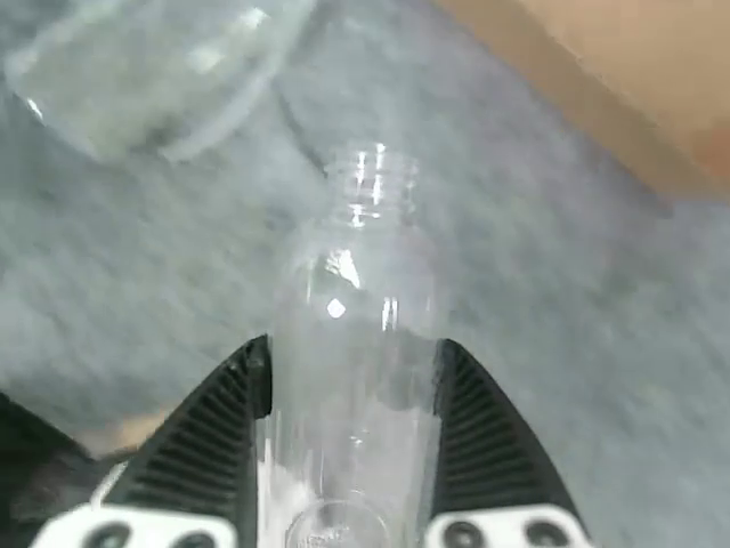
The distance between the lens and the point at <601, 112> is 7 in.
The distance between the lens and the point at <635, 277> is 9 in.
The distance between the lens and the point at <643, 371> is 9 in.
The distance between the lens and the point at <273, 230> is 8 in.
